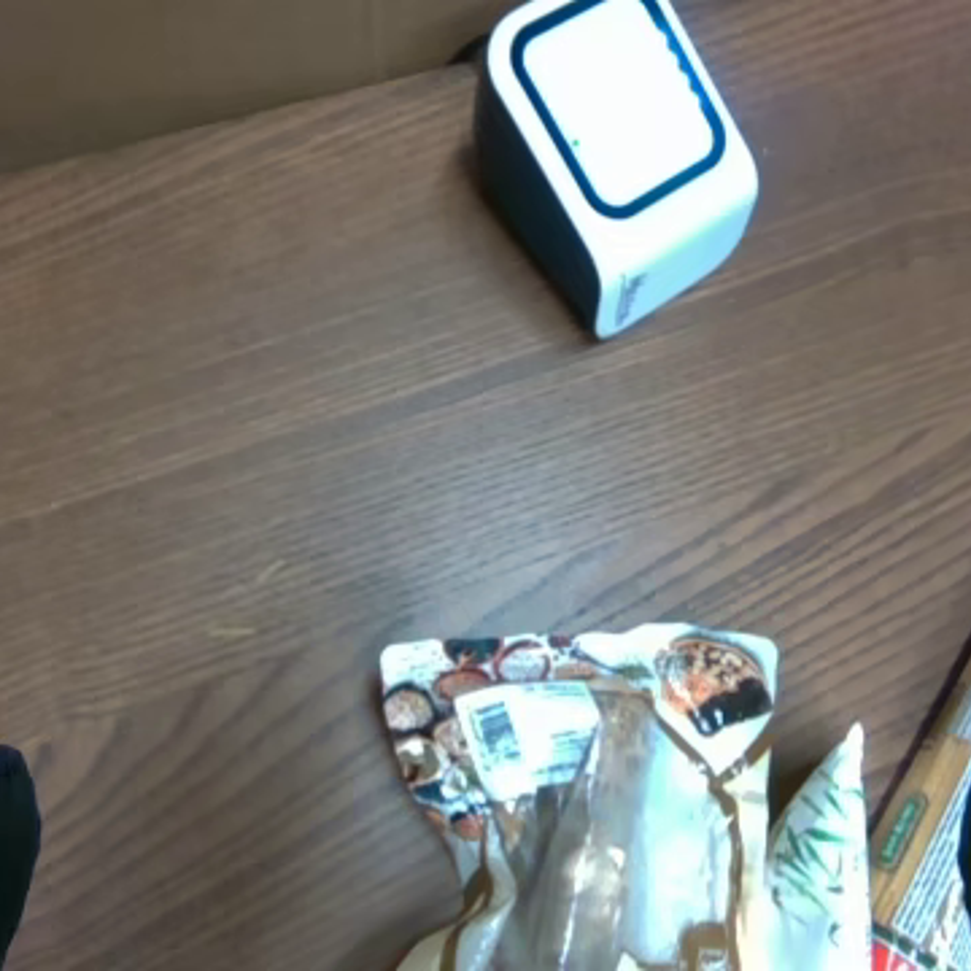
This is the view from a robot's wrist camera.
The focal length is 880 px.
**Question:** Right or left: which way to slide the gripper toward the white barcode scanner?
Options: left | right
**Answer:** right

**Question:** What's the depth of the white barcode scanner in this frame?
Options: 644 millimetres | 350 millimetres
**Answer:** 350 millimetres

